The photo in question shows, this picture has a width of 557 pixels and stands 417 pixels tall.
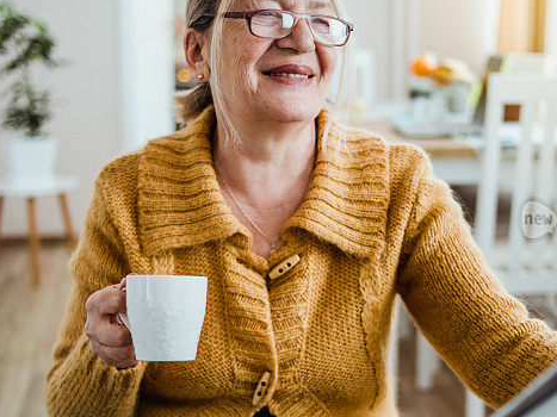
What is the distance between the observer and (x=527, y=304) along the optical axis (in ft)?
3.67

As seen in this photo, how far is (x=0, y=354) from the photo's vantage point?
2762 mm

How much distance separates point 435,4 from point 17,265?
2.69 metres

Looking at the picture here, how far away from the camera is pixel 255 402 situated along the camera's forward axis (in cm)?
100

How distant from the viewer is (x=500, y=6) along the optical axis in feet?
13.6

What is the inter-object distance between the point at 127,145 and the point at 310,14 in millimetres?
3387

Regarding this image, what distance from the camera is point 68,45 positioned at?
167 inches

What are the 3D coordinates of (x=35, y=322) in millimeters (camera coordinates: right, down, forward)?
(-933, 438, 3120)

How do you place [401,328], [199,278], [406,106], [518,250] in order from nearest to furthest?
[199,278] → [518,250] → [401,328] → [406,106]

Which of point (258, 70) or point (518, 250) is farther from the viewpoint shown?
point (518, 250)

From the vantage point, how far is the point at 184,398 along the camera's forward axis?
104 centimetres

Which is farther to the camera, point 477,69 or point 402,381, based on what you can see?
point 477,69

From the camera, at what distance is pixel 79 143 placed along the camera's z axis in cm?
436

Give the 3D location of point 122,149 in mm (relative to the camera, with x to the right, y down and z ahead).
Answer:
(-835, -315, 4344)

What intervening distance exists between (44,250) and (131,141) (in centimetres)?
74

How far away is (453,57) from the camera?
15.1 ft

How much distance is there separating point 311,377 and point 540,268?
1.41 m

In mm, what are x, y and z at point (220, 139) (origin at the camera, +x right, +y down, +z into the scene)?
(-84, -99, 1170)

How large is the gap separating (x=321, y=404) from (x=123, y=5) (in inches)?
139

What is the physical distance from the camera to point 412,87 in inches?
131

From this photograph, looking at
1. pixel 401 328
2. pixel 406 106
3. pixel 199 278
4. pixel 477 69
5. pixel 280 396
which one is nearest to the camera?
pixel 199 278

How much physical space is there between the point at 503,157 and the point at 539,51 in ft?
5.54

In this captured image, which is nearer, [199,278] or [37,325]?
[199,278]
